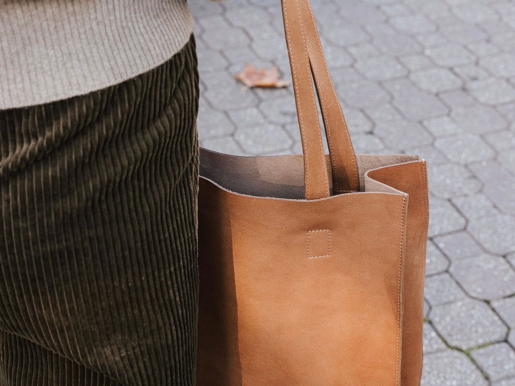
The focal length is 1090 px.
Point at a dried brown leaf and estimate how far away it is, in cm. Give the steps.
Position in the image: (260, 76)
Edges: (236, 74), (288, 83)
Size in the image = sqrt((288 - 236)^2 + (83 - 74)^2) = 53 px
True size ≈ 13.3 cm
Depth = focal length * true size / size in the image = 1090 * 13.3 / 53 = 273.5 cm
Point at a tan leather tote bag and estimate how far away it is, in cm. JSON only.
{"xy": [310, 287], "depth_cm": 128.7}
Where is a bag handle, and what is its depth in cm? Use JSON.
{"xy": [306, 87], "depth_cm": 125.7}
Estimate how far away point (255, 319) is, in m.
1.31
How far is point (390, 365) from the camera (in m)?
1.32
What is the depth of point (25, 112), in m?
1.04
